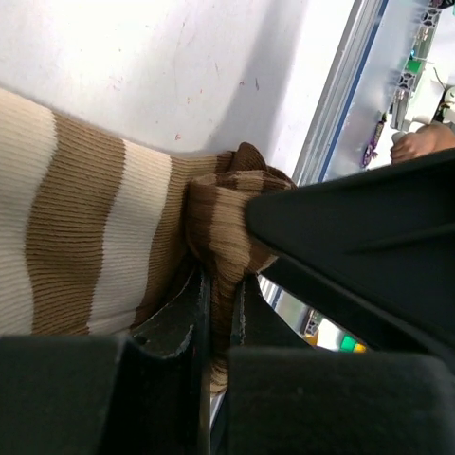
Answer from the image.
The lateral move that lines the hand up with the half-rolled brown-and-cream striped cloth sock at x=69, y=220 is 3.3 cm left.
